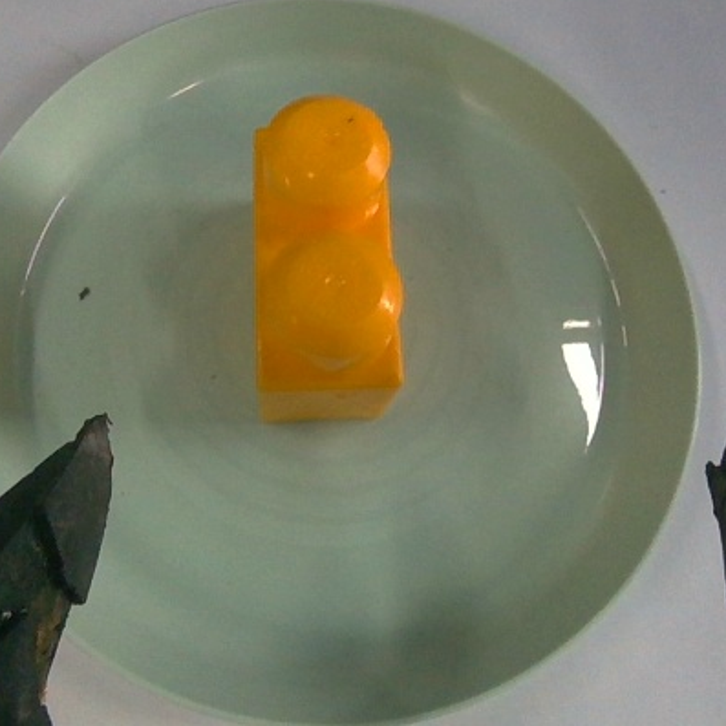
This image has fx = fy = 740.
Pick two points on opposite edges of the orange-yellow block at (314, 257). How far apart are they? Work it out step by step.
Real size: about 3.0 cm
Opposite edges: (254, 259), (393, 256)
Size in pixels = sqrt((393 - 254)^2 + (259 - 256)^2) = 139 px
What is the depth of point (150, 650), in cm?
16.1
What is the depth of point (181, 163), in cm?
20.9
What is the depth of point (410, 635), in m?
0.171
